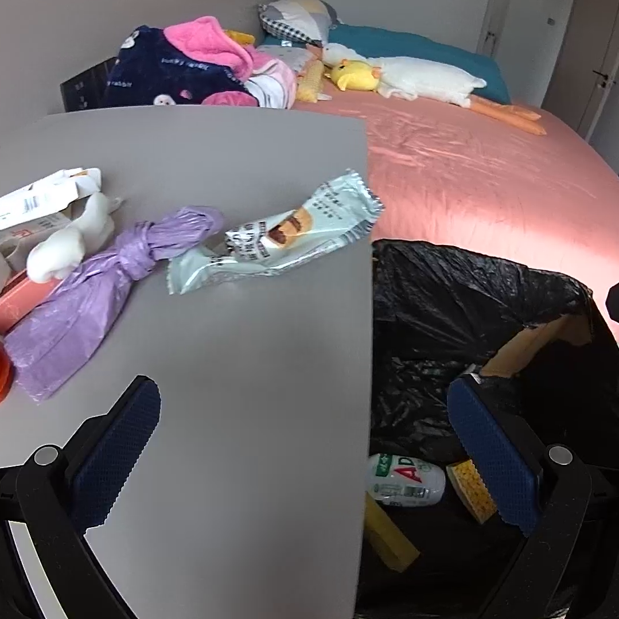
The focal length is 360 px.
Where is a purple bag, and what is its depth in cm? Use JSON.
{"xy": [53, 341], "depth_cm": 16.2}
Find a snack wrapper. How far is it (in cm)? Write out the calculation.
Location: (343, 209)
Edge pixels: (176, 293), (374, 194)
Apparent span = √((374 − 176)² + (293 − 194)²) = 221 px
True span ≈ 12.5 cm
Distance = focal length × true span / apparent span = 360 × 12.5 / 221 = 20.4 cm
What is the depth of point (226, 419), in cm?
15.7
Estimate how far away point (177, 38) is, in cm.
47.7
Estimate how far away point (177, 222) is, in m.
0.176
